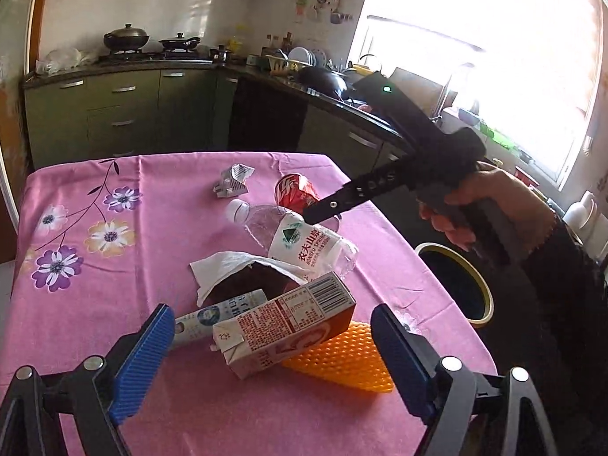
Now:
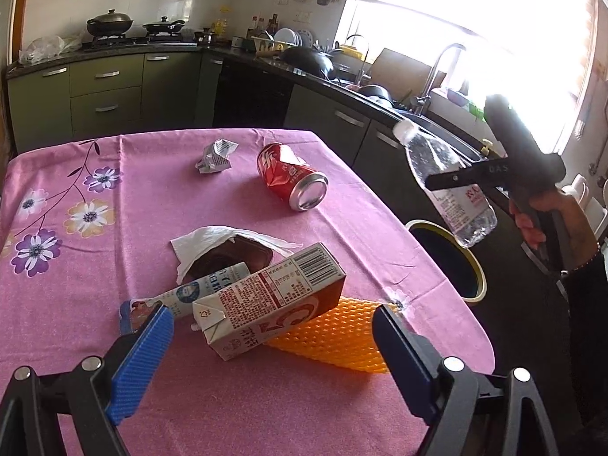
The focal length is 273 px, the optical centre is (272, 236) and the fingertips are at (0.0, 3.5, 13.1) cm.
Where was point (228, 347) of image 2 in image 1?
[245, 367]
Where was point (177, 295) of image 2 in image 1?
[198, 318]
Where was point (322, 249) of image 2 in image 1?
[334, 278]
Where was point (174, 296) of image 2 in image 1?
[195, 319]
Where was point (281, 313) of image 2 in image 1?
[295, 337]
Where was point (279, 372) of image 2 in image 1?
[291, 391]
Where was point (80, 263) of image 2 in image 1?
[101, 282]
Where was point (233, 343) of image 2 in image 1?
[249, 363]
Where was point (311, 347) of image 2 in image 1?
[321, 368]
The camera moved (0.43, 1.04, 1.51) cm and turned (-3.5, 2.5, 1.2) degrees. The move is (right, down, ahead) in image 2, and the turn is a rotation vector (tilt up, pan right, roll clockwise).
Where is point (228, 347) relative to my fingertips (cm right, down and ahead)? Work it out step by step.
Match in image 1: (245, 367)
Lens distortion: small
With the camera's turn undone = (245, 367) rotated by (3.5, -2.5, -1.2) degrees = (236, 348)
Shift in x = 236 - 228 = 8 px, too small to triangulate
Depth ≈ 19.1 cm
Right of the camera ≈ -3.2 cm
Down from the camera ≈ 8.3 cm
Offset = (right, down, depth) - fingertips = (-3.2, 8.3, 19.1) - (0.0, 3.5, 13.1) = (-3.2, 4.8, 6.0) cm
Would the fingertips close on that exact spot? no
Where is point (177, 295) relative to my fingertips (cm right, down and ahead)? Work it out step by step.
Match in image 1: (198, 318)
Lens distortion: too large to triangulate
Depth ≈ 19.8 cm
Right of the camera ≈ -7.3 cm
Down from the camera ≈ 4.6 cm
Offset = (right, down, depth) - fingertips = (-7.3, 4.6, 19.8) - (0.0, 3.5, 13.1) = (-7.3, 1.1, 6.7) cm
Would the fingertips close on that exact spot? no
